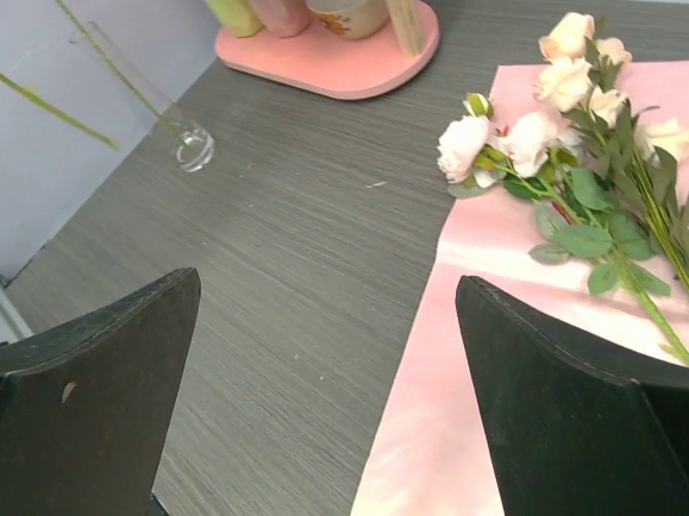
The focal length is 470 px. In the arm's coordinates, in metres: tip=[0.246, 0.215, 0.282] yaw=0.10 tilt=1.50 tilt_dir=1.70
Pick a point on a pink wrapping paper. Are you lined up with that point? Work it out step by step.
Pink wrapping paper: at (428, 465)
Going straight down, the gripper lands at: (459, 444)
Offset right in the picture ≈ -0.025 m
Offset up in the picture ≈ -0.013 m
Picture right, in the arm's axes = (cos(yaw), sin(yaw)) = (cos(0.10), sin(0.10)) = (0.995, 0.100)
Picture up, in the arm's axes = (-sin(yaw), cos(yaw)) = (-0.100, 0.995)
Move = offset right · picture right + offset up · picture up = -0.025 · (0.995, 0.100) + (-0.013) · (-0.100, 0.995) = (-0.024, -0.015) m
Goal = tip + move = (0.246, 0.215) + (-0.024, -0.015) = (0.222, 0.200) m
Length of the move = √((-0.024)² + (-0.015)²) = 0.028 m
Lined up (within 0.02 m)? 0.028 ≥ 0.02, so no
